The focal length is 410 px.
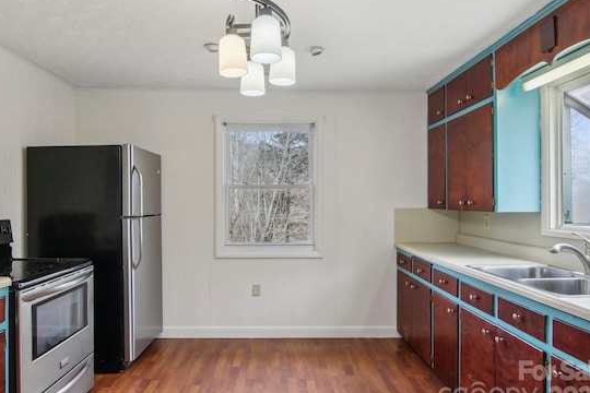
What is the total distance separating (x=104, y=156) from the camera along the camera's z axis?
9.58 ft

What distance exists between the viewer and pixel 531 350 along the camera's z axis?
6.15 feet

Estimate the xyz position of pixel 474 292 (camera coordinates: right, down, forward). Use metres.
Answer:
(1.02, 0.54, 2.36)

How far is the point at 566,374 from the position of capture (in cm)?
166

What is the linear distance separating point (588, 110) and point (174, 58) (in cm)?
271

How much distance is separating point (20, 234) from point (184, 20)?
1.98m

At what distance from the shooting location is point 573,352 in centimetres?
164

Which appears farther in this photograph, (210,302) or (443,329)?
(210,302)

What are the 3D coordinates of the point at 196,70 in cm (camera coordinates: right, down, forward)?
(-79, -100, 319)

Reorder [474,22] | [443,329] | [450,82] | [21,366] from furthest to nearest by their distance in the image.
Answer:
[450,82]
[443,329]
[474,22]
[21,366]

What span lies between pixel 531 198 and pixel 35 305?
9.98 ft

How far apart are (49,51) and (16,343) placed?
1.94m

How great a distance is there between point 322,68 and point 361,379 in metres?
2.34

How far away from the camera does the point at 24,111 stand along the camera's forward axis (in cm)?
294

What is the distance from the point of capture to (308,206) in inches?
153

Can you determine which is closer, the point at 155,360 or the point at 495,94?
the point at 495,94

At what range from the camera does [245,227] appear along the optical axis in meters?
3.87

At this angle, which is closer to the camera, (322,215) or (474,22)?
(474,22)

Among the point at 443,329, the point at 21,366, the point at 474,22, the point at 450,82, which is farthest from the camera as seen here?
the point at 450,82

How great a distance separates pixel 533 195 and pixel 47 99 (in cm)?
372

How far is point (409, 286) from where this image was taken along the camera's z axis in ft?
11.4

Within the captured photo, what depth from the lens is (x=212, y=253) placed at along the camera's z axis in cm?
376

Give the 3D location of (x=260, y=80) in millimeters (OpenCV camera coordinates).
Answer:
(-173, -581, 2020)
